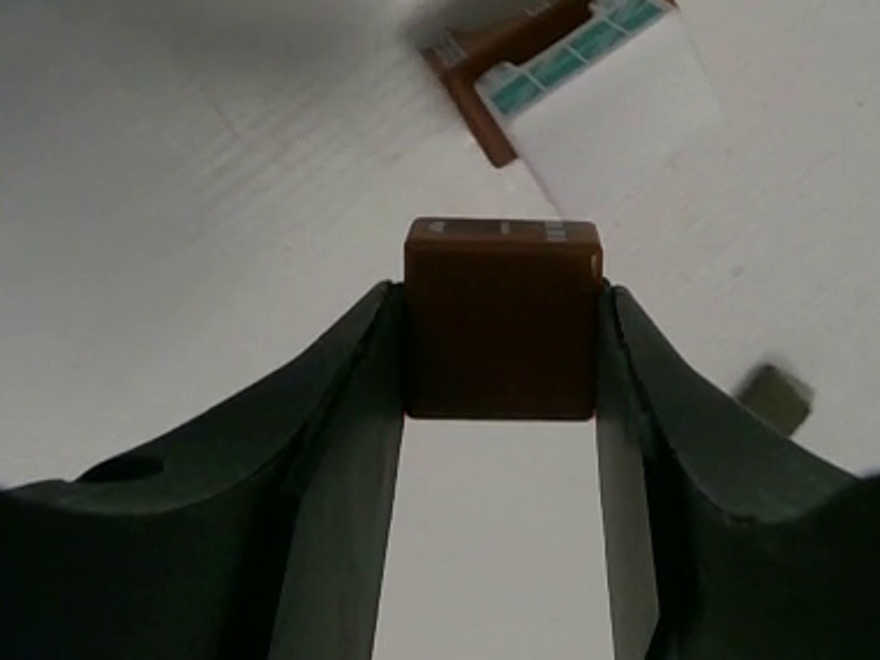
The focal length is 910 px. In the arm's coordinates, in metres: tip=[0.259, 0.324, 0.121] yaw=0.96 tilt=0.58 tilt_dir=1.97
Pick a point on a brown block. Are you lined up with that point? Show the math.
Brown block: pixel (502, 289)
Spot straight below the gripper: (502, 299)
Error right in the image ≈ -0.003 m
Error up in the image ≈ 0.008 m
Image right, in the arm's axes = (cos(yaw), sin(yaw)) = (cos(0.96), sin(0.96)) = (0.574, 0.819)
Image up, in the arm's axes = (-sin(yaw), cos(yaw)) = (-0.819, 0.574)
Move = error right × image right + error up × image up = -0.003 × (0.574, 0.819) + 0.008 × (-0.819, 0.574) = (-0.008, 0.002) m
Target = tip + move = (0.259, 0.324) + (-0.008, 0.002) = (0.251, 0.326) m
Length of the move = √((-0.008)² + 0.002²) = 0.008 m
Lined up (within 0.02 m)? 0.008 < 0.02, so yes
